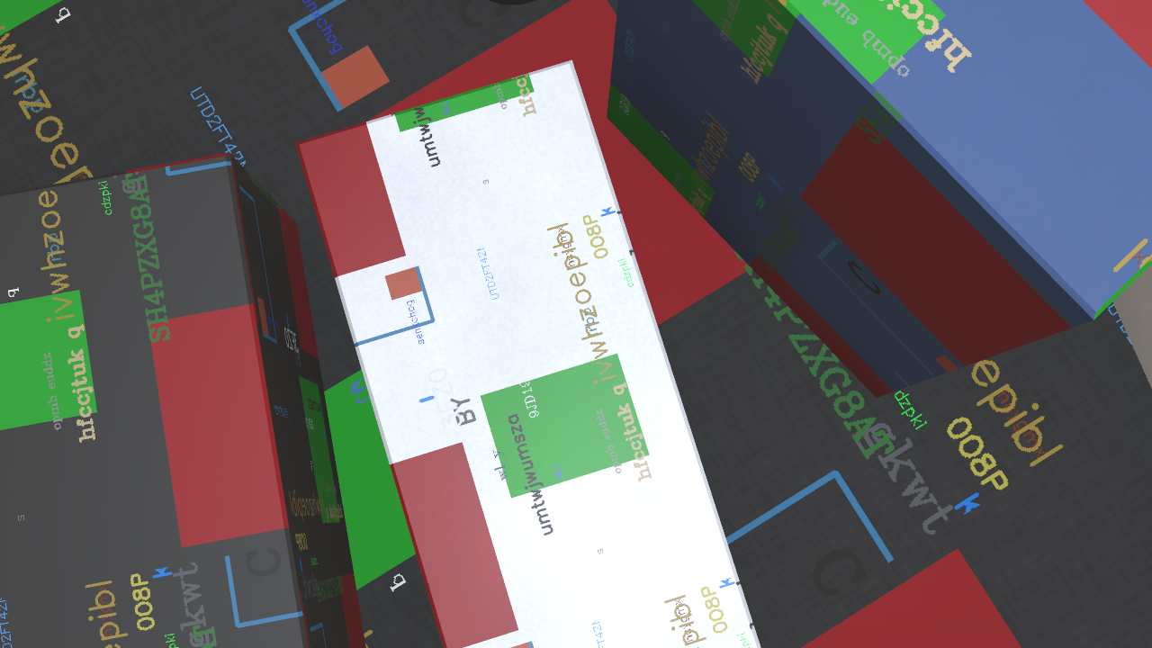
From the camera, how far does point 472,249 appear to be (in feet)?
0.963

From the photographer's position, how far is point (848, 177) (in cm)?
25.6

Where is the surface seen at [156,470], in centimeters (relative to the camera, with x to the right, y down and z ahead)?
(-8.5, 3.0, 28.8)

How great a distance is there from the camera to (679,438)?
11.37 inches

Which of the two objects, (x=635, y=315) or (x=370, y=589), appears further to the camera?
(x=370, y=589)

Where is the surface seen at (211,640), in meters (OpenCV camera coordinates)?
(-0.073, 0.063, 0.284)

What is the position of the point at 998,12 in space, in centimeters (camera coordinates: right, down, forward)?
(6.5, -4.8, 21.9)

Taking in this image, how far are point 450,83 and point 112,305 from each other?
0.120 meters

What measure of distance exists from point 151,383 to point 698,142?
0.422ft

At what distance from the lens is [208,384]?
29.1cm

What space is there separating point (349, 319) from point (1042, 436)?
0.184 meters

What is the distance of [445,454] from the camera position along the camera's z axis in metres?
0.288

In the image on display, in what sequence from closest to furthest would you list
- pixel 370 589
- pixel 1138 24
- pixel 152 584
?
pixel 1138 24 → pixel 152 584 → pixel 370 589

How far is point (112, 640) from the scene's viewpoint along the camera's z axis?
284 millimetres

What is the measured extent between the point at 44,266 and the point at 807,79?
6.34 inches

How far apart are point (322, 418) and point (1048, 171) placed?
0.652 ft

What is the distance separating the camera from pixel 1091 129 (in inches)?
8.54

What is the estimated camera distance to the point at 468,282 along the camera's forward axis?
11.53 inches

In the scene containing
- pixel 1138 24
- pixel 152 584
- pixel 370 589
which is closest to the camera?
pixel 1138 24

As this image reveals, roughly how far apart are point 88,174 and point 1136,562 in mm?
287

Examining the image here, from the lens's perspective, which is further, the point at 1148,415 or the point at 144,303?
the point at 1148,415

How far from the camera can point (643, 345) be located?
29.1 centimetres
